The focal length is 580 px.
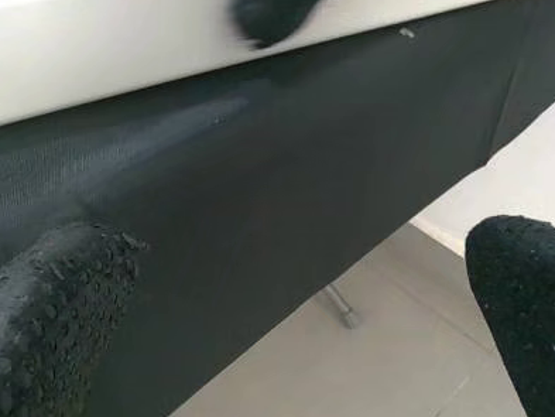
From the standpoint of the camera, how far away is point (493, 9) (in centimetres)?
25.8

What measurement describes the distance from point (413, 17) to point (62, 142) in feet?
0.481

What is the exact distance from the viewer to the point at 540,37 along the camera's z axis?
0.306 meters

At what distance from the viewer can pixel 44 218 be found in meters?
0.144

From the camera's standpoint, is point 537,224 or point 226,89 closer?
point 537,224

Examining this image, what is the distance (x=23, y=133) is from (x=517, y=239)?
0.134 meters

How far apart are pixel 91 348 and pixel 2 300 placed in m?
0.018

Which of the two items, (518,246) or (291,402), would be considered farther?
(291,402)

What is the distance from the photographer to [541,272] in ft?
0.263

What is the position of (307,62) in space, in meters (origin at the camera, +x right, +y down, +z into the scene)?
(0.010, -0.052, 0.206)

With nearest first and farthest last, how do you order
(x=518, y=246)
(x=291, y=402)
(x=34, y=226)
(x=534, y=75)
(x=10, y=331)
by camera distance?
(x=10, y=331) → (x=518, y=246) → (x=34, y=226) → (x=534, y=75) → (x=291, y=402)

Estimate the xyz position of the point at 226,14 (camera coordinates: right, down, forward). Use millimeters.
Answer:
(-16, -58, 171)

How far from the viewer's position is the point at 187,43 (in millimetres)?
173

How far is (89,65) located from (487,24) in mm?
186

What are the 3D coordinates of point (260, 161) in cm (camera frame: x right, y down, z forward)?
(-0.6, -1.5, 18.9)

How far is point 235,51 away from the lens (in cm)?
18.7

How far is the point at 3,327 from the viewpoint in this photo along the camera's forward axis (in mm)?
61

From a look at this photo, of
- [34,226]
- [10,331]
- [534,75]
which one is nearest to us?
[10,331]

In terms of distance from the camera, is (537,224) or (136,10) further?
(136,10)

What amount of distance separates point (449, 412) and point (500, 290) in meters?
0.840

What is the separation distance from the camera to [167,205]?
169 mm

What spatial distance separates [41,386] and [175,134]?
0.366ft

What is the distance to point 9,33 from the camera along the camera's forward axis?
0.139m
